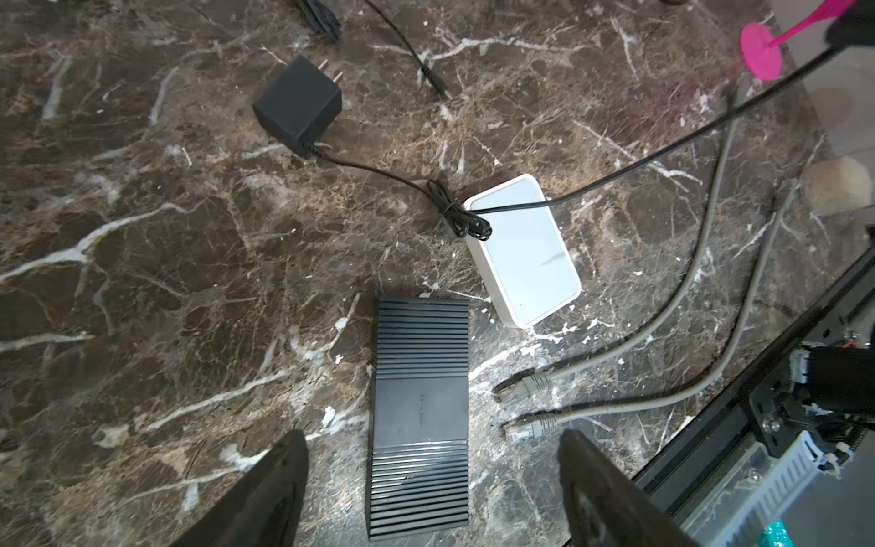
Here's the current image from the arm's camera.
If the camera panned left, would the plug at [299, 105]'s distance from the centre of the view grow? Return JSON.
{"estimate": "no"}
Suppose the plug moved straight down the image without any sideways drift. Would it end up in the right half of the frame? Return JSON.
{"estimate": "no"}
